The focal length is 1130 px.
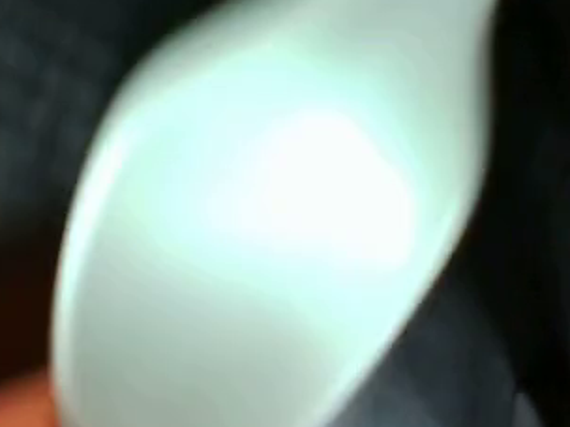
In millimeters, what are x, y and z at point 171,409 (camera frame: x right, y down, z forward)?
(-11, 19, 110)

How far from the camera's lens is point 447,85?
0.100 m

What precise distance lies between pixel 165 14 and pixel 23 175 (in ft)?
0.068

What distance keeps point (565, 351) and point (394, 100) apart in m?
0.040

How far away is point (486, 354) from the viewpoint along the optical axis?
0.405 ft

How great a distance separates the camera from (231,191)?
102mm

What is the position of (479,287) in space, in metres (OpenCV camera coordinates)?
(0.020, 0.008, 0.120)

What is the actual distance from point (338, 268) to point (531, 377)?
3.0cm

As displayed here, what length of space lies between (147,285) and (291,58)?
25 millimetres

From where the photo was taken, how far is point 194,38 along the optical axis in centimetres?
10.1

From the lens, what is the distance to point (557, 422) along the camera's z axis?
0.107 m

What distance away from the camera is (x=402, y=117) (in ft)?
0.331

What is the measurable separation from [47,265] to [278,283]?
0.075ft

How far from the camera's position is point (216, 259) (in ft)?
0.345

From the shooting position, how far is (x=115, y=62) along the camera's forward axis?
4.07 inches

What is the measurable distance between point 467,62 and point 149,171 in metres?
0.030

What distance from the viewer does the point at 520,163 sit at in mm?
114

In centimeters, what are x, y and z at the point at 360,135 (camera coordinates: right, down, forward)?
(0.7, -0.7, 10.1)
